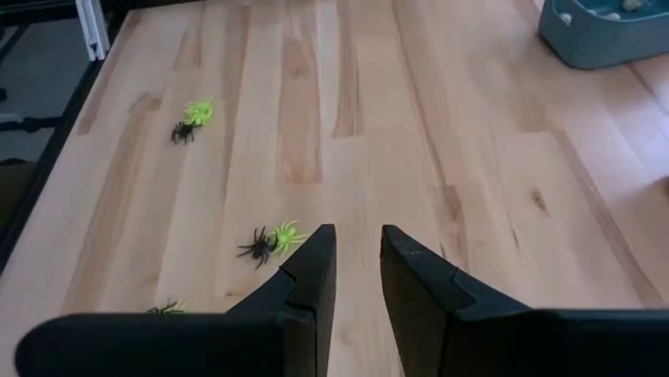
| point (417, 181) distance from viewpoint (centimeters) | 28.8 |
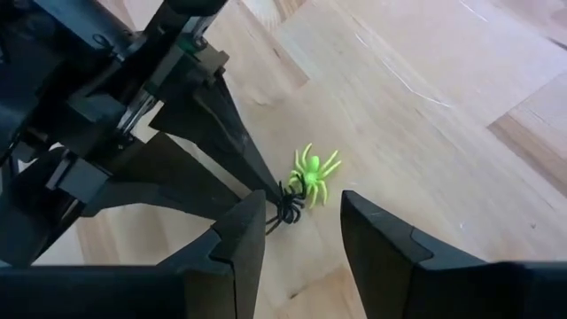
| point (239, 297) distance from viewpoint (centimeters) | 6.2 |
